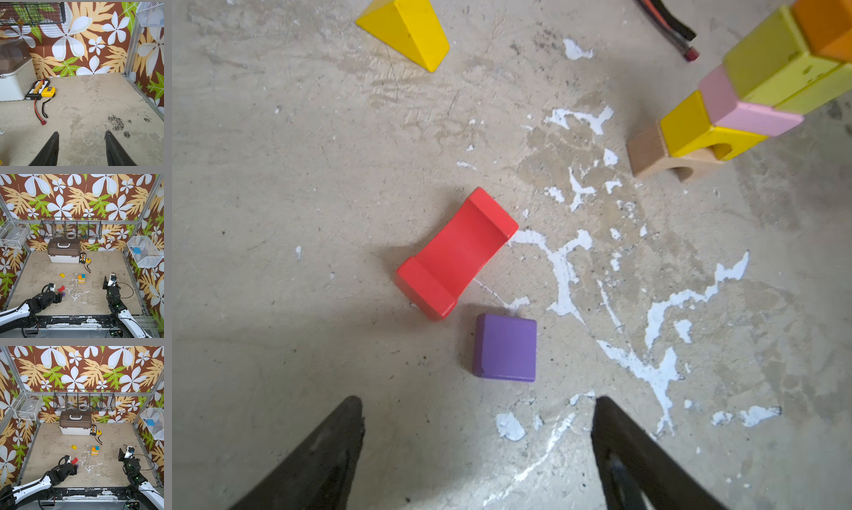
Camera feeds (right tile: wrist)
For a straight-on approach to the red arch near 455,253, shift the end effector 10 mm to the left and 18 mm up.
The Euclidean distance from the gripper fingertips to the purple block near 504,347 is 54 mm.
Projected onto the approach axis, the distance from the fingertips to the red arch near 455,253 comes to 76 mm.
